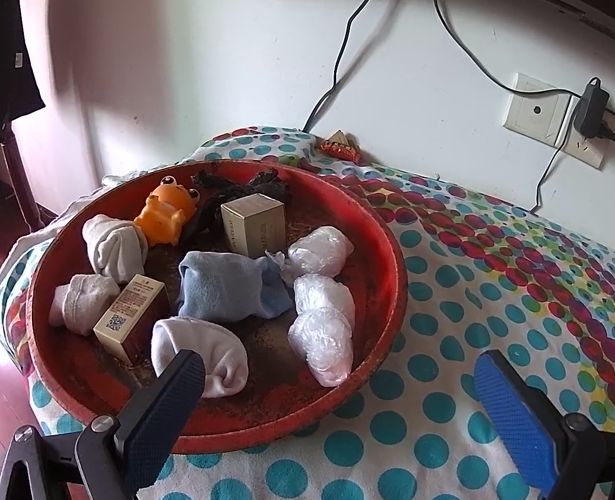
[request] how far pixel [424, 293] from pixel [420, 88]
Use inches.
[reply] The distance is about 12.1 in.
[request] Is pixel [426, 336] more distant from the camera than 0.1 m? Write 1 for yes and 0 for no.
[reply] 1
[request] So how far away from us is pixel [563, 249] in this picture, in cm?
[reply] I'd estimate 36.2 cm.
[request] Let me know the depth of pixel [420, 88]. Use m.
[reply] 0.412 m.
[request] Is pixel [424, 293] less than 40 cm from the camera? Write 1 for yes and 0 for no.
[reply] 1
